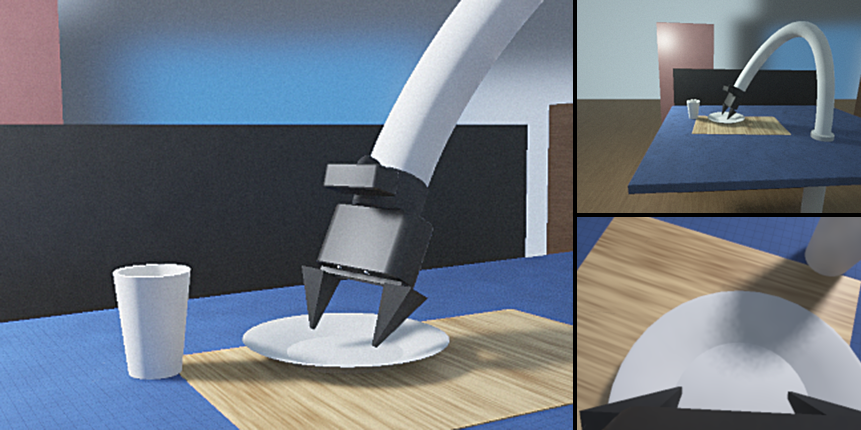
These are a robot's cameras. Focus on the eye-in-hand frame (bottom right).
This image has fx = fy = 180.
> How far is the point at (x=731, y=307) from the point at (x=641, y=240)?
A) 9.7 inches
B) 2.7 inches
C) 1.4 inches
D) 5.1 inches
D
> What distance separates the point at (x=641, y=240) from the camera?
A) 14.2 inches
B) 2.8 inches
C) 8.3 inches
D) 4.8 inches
C
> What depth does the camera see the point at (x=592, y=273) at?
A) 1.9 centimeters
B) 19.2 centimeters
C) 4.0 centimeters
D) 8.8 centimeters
B
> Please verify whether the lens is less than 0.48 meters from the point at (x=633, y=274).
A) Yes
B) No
A
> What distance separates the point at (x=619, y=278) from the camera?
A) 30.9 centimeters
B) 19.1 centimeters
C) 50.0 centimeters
B
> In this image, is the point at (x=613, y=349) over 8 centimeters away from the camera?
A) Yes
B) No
A
